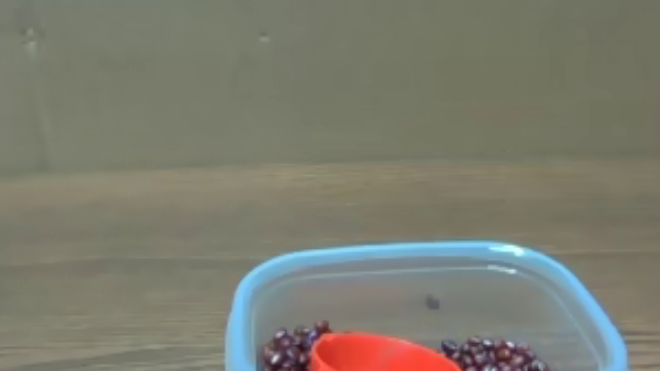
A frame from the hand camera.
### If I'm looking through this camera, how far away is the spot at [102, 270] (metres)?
Estimated at 0.472 m.

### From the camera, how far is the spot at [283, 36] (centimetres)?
58.7 cm.

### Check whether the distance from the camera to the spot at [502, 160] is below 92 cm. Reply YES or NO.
YES

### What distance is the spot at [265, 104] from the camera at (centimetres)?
Its depth is about 61.0 cm.

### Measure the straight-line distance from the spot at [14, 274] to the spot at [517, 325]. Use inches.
I'd say 12.6 in.

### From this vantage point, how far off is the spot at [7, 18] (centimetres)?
Estimated at 56.1 cm.

